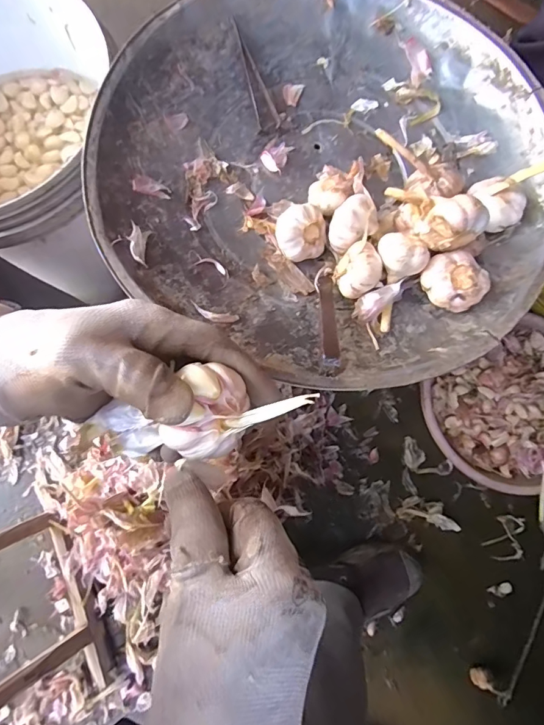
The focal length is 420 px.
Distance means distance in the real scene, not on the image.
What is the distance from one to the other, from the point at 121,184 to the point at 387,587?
0.63m

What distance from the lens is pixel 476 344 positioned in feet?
1.09

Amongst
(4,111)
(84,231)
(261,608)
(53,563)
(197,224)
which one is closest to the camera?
(261,608)

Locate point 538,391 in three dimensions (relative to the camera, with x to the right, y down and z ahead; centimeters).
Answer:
(39.8, 4.1, 63.3)

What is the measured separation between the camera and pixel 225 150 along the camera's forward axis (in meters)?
0.40

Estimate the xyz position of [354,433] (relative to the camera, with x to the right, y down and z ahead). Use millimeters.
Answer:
(137, 116, 713)

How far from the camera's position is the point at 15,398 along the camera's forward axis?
235mm

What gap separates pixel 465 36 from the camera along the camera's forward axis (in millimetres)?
390

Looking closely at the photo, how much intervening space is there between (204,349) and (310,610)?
0.478 ft

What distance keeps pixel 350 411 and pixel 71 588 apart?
1.653ft

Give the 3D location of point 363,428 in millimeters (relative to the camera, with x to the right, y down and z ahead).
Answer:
(153, 107, 715)

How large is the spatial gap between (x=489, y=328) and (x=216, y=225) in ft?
0.83

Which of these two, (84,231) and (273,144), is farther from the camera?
(84,231)

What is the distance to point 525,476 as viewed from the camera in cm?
63.3

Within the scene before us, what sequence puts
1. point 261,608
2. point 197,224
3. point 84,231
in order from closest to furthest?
1. point 261,608
2. point 197,224
3. point 84,231

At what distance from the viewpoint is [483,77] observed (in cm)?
39.2

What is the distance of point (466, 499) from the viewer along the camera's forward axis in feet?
2.29

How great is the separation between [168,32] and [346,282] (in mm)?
287

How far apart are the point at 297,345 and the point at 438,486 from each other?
0.48 meters

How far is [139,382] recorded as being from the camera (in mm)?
219

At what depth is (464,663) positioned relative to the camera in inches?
26.25

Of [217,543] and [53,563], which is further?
[53,563]

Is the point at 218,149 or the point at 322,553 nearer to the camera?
the point at 218,149
